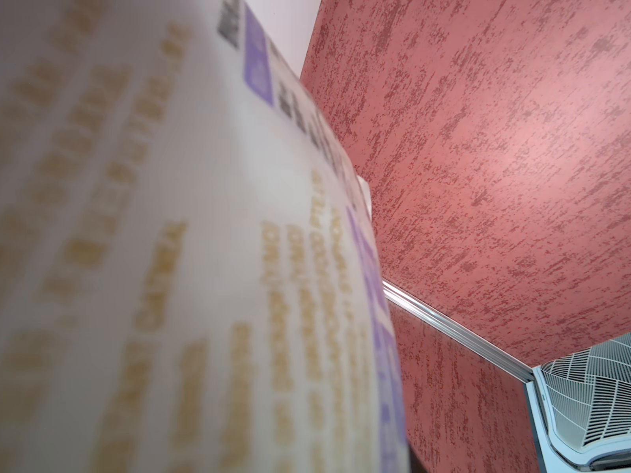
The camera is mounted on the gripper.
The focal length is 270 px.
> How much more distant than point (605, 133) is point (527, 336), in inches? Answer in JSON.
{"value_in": 12}
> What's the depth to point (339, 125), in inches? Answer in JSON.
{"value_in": 24}
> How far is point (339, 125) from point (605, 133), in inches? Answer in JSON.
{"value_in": 19}
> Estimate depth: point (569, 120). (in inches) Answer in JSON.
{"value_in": 17}
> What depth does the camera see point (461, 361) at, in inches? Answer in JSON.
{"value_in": 30}
